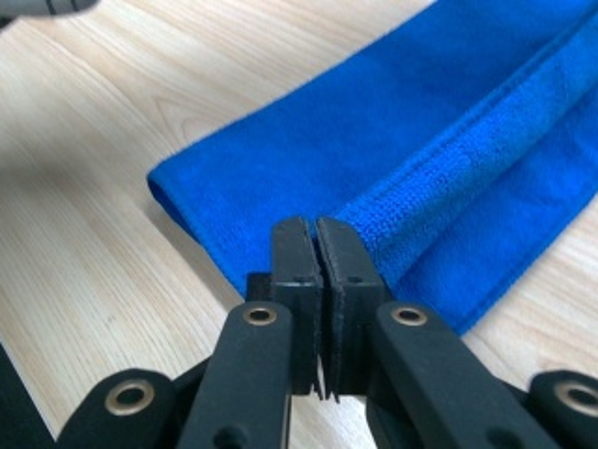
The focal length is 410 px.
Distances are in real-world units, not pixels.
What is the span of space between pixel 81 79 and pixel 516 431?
0.29 metres

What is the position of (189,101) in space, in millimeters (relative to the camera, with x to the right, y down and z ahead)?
(-64, -72, 234)

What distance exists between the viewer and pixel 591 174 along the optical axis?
19.4cm

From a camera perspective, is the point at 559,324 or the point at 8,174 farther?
the point at 8,174

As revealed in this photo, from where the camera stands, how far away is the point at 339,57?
0.26m

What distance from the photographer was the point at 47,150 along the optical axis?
8.40 inches

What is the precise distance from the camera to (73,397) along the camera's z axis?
14.0cm

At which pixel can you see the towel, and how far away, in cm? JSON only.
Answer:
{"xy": [460, 141], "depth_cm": 16.8}

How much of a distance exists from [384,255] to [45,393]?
0.425ft

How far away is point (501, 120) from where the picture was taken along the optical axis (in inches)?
6.93

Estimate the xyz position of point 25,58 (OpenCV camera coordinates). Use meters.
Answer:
(-0.190, -0.115, 0.268)

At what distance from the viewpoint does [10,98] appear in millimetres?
242

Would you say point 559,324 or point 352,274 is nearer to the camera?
point 352,274

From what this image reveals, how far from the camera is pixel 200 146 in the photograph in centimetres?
20.4

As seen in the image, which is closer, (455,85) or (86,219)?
(86,219)

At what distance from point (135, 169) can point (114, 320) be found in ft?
0.27

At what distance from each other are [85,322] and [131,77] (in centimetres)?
16.3

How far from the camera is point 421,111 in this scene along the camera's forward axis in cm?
22.3
